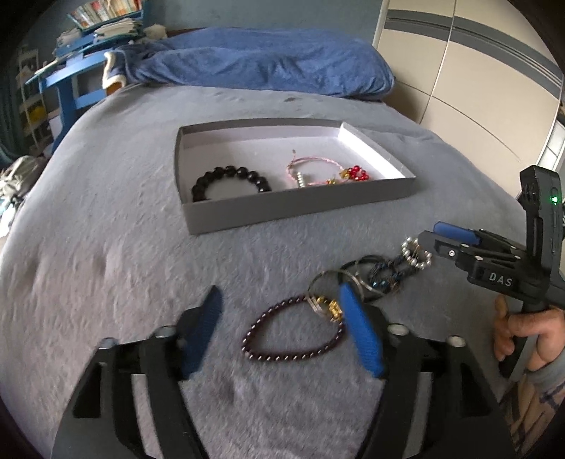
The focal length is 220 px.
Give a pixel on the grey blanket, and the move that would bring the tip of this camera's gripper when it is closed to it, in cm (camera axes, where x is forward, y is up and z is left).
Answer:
(106, 247), offset (2.4, 2.2, 16.4)

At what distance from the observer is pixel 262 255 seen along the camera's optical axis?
178 mm

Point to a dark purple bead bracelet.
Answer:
(293, 335)

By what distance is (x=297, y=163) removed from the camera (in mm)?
289

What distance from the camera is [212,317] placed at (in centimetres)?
9.8

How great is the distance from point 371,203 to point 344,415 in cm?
22.9

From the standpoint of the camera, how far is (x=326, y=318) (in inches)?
5.78

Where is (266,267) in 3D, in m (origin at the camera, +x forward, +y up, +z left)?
(0.171, -0.027, 0.013)

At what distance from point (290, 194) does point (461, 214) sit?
0.33 metres

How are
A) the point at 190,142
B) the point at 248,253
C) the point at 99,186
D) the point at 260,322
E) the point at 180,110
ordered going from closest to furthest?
1. the point at 260,322
2. the point at 248,253
3. the point at 99,186
4. the point at 190,142
5. the point at 180,110

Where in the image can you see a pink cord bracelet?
(311, 166)

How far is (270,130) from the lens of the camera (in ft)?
1.06

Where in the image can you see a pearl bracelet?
(417, 252)

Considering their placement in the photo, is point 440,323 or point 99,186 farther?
point 99,186

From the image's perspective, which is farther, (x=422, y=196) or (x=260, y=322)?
(x=422, y=196)

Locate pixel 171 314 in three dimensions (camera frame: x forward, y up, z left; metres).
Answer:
(0.130, -0.056, 0.077)

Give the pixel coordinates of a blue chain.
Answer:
(385, 275)

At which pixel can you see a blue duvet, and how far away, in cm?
(265, 64), 72.7 cm

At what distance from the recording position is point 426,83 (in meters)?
1.03

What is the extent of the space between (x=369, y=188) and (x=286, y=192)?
104 millimetres

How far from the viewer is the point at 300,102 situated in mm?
575

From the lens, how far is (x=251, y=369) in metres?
0.12

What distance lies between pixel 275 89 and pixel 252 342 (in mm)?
953
